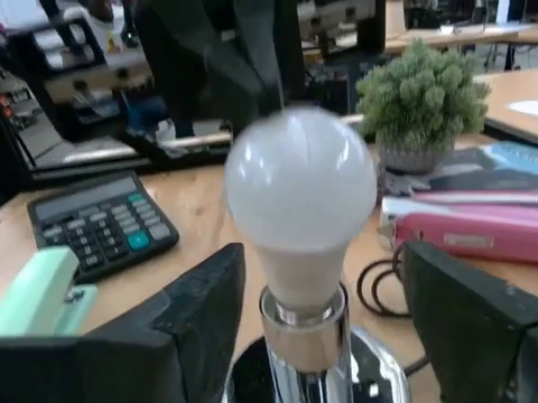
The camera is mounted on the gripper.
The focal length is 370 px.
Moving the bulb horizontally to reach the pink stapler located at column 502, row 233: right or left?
right

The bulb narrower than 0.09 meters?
Yes.

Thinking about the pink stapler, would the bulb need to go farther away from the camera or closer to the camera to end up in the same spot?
farther

